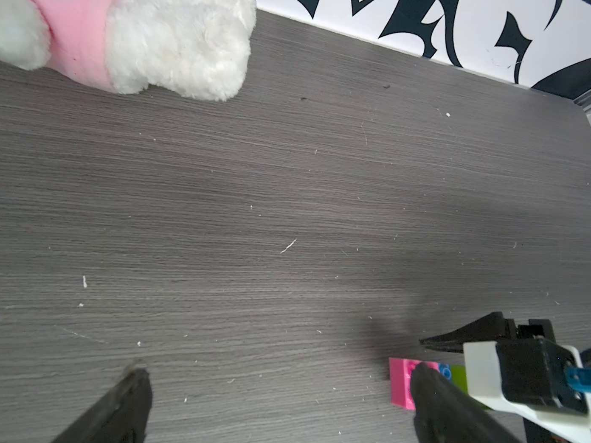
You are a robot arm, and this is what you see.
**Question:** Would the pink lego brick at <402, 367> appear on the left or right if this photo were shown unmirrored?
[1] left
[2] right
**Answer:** [2]

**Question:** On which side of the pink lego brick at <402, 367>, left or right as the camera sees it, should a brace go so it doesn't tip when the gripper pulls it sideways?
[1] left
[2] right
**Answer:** [1]

